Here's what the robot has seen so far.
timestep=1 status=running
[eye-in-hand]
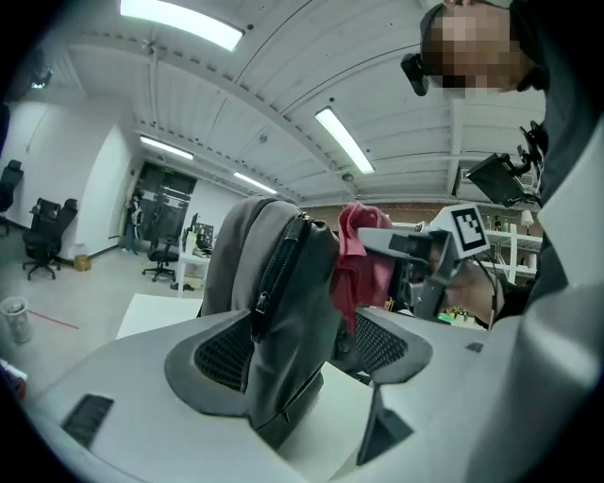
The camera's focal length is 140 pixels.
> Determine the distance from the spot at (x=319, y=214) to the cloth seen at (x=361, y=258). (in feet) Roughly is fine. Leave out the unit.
13
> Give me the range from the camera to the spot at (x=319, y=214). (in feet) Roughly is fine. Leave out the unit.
14
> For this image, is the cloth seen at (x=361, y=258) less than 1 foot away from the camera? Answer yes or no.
yes
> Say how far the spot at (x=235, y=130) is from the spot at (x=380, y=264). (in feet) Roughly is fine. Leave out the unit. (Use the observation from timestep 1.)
10
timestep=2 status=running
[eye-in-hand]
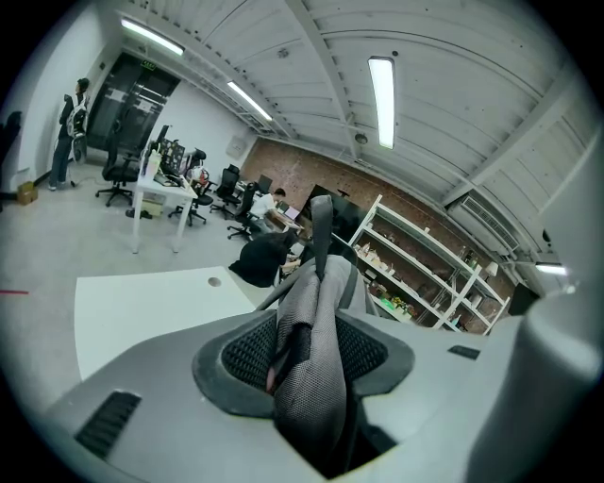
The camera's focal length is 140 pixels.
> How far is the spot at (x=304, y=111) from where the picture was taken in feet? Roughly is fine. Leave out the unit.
8
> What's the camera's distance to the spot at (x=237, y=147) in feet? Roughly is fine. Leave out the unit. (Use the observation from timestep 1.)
8
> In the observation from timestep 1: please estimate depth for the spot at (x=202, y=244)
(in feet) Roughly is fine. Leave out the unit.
5
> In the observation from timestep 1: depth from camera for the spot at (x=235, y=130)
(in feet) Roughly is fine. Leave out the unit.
7
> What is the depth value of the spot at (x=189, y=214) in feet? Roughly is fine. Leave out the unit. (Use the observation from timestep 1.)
12
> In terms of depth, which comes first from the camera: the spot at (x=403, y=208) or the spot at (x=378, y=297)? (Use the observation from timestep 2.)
spot at (x=378, y=297)
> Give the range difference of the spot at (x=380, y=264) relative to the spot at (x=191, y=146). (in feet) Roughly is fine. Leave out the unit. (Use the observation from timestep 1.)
-7
